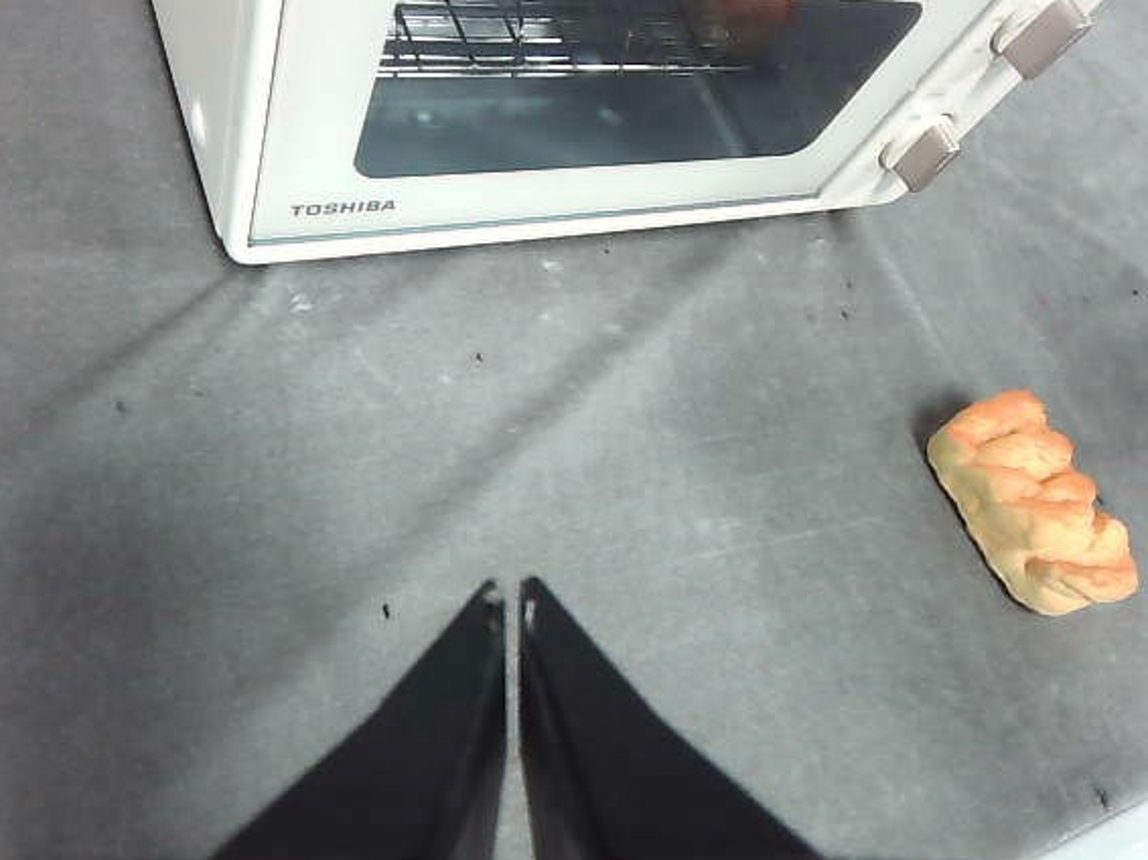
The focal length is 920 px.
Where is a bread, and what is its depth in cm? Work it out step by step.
Pixel: (1059, 552)
Edge pixels: (968, 409), (1092, 601)
Size in the image = √((1092 - 968)² + (601 - 409)²) = 229 px
True size ≈ 10.1 cm
Distance from the camera = focal length · true size / size in the image = 920 · 10.1 / 229 = 40.6 cm
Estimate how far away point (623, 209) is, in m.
0.428
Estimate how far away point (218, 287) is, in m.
0.378
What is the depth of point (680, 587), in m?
0.381
